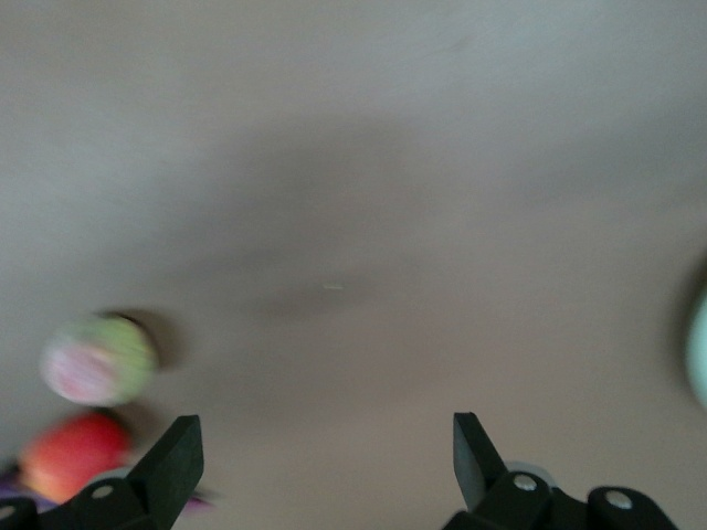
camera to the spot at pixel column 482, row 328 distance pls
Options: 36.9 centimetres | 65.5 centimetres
36.9 centimetres
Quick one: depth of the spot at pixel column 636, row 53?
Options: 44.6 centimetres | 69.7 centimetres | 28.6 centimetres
28.6 centimetres
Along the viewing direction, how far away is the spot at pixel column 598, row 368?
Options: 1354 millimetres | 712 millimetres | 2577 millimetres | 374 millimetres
374 millimetres
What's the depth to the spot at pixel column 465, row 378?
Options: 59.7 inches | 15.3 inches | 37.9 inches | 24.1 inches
15.3 inches
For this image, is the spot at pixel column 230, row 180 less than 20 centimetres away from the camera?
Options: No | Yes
No
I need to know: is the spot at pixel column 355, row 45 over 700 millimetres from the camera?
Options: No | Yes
No
